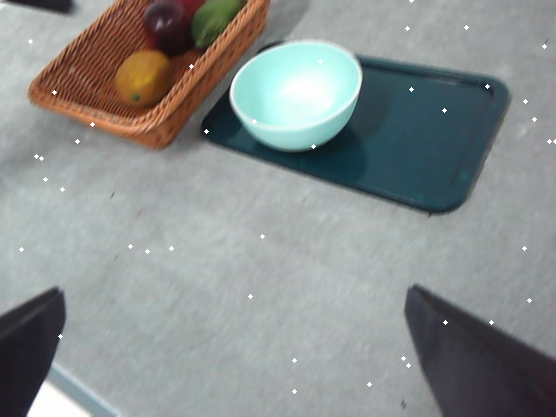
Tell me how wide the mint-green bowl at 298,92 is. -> 118mm
